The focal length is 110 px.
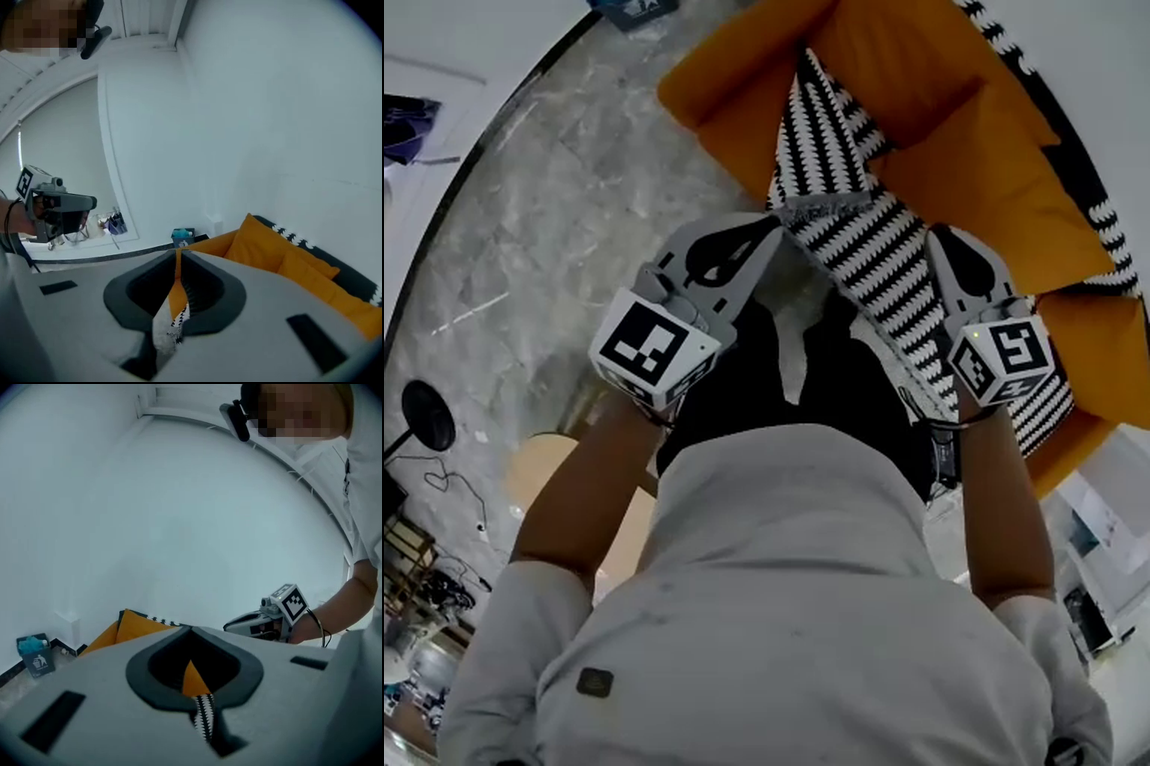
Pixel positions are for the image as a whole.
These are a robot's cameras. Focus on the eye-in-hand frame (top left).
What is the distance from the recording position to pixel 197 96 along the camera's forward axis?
1067mm

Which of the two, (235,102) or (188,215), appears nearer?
(235,102)

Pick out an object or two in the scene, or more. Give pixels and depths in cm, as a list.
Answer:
- small dark bin (183, 237): 122.1 cm

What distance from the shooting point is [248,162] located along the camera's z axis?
731 mm

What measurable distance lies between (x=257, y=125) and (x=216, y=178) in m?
0.650

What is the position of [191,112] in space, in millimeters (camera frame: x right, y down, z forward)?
(21, -922, 1168)

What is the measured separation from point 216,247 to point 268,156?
0.641 meters

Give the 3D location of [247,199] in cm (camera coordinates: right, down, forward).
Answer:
(43.0, 6.4, 81.1)

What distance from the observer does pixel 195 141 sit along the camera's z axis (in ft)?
4.095

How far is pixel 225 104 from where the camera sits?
0.762 metres

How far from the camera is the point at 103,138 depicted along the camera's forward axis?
36.15 inches

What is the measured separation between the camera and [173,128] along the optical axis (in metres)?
1.144

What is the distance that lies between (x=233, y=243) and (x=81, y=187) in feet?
5.612

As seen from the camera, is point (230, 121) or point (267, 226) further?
point (230, 121)

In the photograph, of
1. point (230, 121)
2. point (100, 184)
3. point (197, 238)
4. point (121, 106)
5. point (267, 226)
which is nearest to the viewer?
point (267, 226)

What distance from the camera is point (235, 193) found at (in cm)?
92.7

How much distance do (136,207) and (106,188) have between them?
0.468 metres

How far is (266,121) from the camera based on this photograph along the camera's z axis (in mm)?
519
